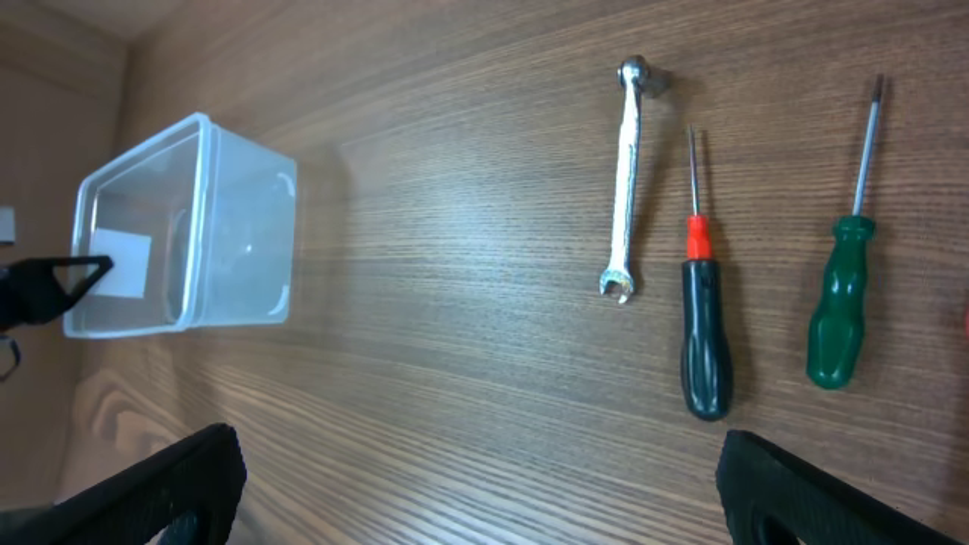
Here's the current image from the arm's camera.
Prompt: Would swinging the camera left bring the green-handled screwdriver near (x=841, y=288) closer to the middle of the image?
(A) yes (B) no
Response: B

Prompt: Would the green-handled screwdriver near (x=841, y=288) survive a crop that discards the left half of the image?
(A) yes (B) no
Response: A

